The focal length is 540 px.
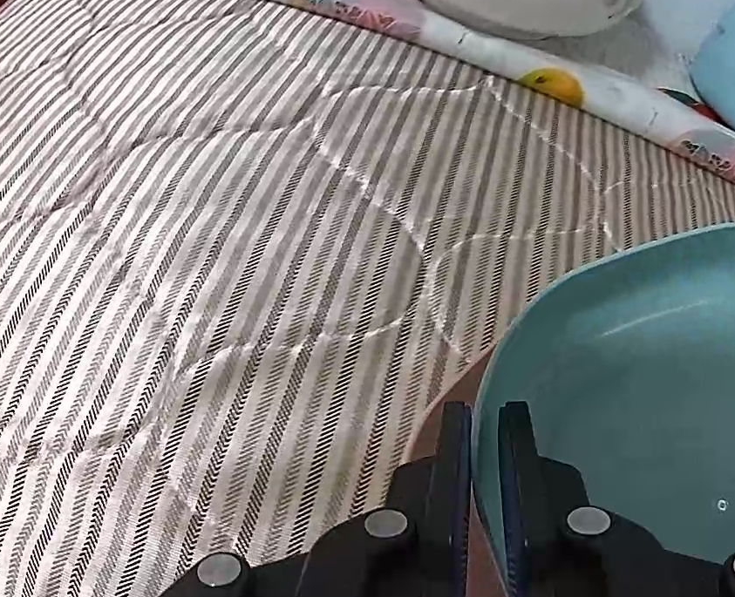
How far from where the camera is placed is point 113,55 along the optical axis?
0.805 feet

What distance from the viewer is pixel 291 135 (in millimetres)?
237

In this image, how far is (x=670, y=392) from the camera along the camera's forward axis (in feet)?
0.441

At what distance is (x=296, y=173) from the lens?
22.6cm

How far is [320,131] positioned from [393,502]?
19.3cm

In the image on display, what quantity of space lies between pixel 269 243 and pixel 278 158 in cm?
4.5

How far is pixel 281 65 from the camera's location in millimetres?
260

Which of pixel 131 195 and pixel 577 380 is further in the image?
pixel 131 195

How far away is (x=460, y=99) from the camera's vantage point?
10.63 inches

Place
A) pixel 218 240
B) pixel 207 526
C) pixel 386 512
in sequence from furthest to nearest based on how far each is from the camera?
pixel 218 240
pixel 207 526
pixel 386 512

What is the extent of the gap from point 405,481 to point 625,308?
0.270ft

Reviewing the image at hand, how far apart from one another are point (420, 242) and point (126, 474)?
0.145 meters

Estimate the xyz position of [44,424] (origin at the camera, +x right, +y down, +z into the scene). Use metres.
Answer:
(-0.113, 0.043, 0.157)

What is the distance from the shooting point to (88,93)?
23.1 centimetres

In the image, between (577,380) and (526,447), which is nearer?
(526,447)

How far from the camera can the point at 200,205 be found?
8.33 inches

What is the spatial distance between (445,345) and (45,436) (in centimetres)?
15.0

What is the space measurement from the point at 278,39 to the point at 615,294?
0.761 feet

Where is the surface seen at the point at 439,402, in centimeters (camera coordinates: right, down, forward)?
(2.3, 3.3, 16.9)

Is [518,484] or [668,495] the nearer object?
[518,484]

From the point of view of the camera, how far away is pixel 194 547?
14.9cm

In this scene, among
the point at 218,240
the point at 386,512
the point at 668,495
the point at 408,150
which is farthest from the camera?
the point at 408,150

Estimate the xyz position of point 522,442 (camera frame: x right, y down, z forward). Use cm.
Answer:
(2.9, 2.8, 9.6)
